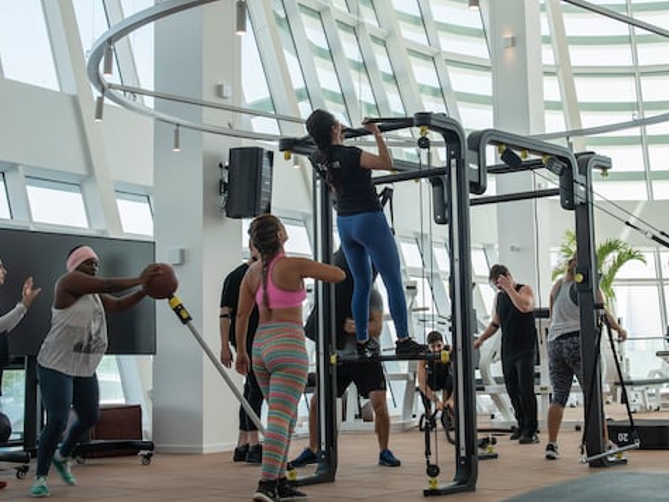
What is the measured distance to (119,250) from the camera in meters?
8.52

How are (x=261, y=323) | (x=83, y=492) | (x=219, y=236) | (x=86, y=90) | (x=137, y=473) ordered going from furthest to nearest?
(x=86, y=90)
(x=219, y=236)
(x=137, y=473)
(x=83, y=492)
(x=261, y=323)

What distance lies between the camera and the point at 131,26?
5.58m

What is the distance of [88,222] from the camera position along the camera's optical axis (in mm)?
11025

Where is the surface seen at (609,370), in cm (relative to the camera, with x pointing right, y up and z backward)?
(323, -141, -1162)

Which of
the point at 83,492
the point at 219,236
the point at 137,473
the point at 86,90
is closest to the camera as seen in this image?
the point at 83,492

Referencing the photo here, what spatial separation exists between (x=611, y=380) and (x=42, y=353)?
7.36 meters

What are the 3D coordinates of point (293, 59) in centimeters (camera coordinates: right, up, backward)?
(-62, 291, -1535)

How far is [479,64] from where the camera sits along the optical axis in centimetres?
1904

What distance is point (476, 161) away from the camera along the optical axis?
19.7 ft

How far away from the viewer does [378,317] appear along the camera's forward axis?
631 cm

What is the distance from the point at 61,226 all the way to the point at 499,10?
6151 mm

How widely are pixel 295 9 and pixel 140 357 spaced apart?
6.74 m

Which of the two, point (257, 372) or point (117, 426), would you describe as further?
point (117, 426)

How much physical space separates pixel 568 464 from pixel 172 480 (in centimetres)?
264

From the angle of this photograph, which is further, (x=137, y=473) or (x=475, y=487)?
(x=137, y=473)

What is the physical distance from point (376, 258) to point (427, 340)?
2984 mm

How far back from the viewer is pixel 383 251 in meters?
5.85

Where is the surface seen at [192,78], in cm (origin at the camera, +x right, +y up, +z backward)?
(-124, 151, -886)

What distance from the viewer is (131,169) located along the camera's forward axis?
11436 millimetres

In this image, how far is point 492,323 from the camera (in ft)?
28.6

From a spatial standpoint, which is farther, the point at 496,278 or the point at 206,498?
the point at 496,278

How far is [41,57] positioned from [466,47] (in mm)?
9819
